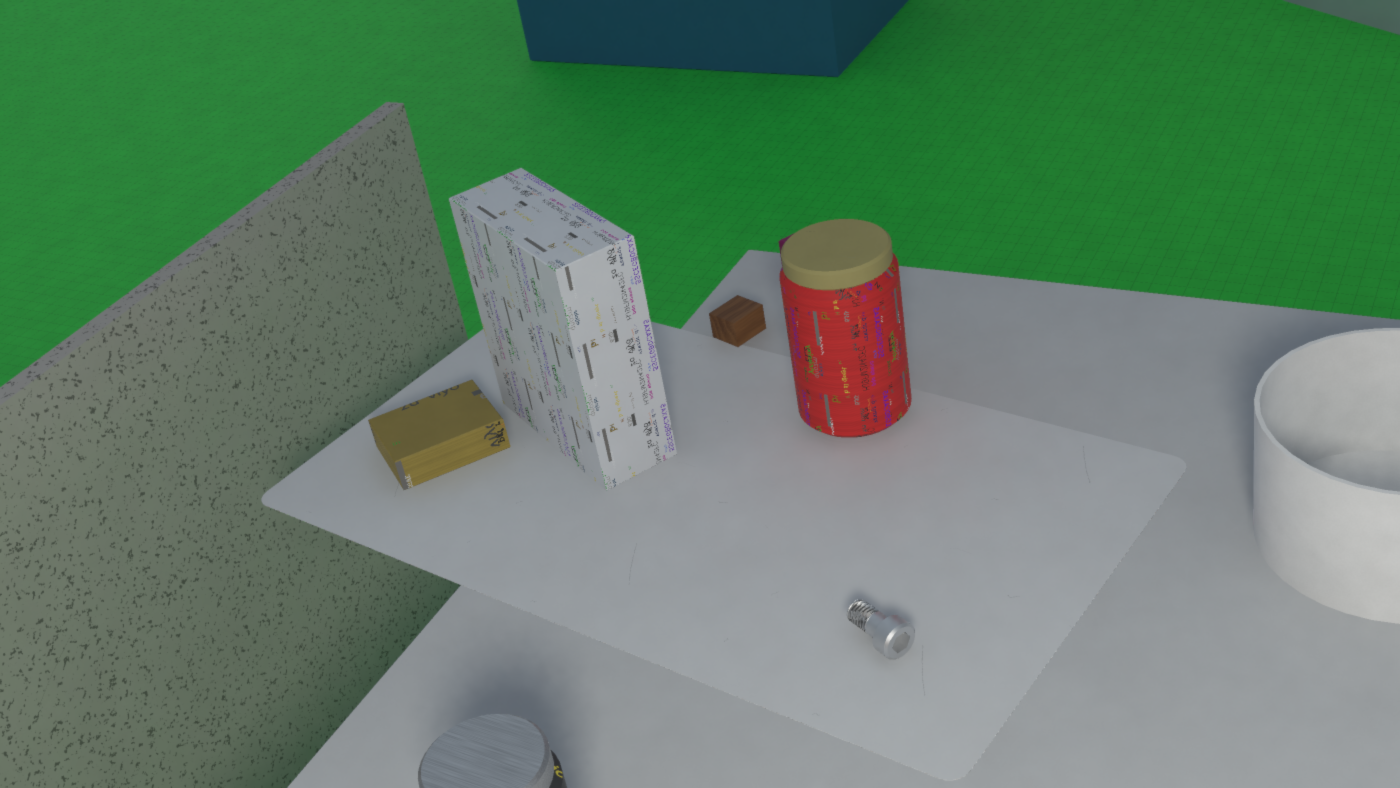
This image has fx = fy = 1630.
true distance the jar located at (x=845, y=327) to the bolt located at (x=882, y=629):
234 millimetres
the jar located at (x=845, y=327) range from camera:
1109 millimetres
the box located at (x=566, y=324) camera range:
1084 millimetres
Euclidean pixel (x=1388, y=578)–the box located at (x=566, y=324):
527 millimetres
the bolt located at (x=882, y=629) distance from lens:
965 millimetres
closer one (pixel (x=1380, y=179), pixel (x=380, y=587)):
pixel (x=380, y=587)
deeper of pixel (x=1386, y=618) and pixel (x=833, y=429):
pixel (x=833, y=429)
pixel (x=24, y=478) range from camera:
1195 millimetres
